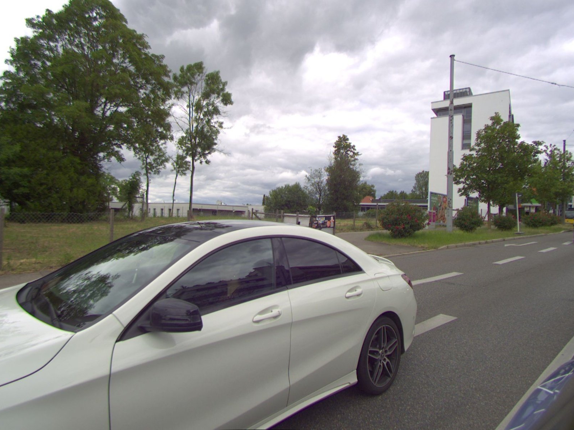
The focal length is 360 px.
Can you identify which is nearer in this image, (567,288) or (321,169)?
(567,288)

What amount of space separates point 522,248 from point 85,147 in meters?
26.3

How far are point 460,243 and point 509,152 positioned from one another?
13007mm

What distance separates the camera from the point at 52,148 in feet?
69.1

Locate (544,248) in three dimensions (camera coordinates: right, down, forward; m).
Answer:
(11.19, 1.40, 16.36)

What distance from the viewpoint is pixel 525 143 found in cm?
2563

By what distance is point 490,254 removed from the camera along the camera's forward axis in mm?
13710

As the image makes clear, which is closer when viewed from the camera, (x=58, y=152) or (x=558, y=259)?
(x=558, y=259)

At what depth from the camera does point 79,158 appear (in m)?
24.9

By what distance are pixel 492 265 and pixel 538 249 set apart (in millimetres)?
7282

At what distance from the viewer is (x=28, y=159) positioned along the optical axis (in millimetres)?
19446

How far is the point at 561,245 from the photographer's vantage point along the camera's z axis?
17994mm

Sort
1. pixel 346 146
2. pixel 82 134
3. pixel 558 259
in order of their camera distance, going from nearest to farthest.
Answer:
pixel 558 259, pixel 82 134, pixel 346 146

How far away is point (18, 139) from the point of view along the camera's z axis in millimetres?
19417

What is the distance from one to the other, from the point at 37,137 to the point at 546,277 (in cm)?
2486

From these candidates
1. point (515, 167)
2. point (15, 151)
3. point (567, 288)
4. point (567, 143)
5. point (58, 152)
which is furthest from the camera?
point (567, 143)

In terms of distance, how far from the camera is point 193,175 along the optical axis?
3272cm

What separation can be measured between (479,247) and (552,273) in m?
7.54

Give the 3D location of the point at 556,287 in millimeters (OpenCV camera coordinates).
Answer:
(5473, 1427, 7666)

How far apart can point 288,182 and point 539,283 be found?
4956 cm

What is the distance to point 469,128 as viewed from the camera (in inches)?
2919

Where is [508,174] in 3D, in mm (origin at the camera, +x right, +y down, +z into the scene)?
(16530, -2952, 27866)

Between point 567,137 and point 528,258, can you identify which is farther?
point 567,137
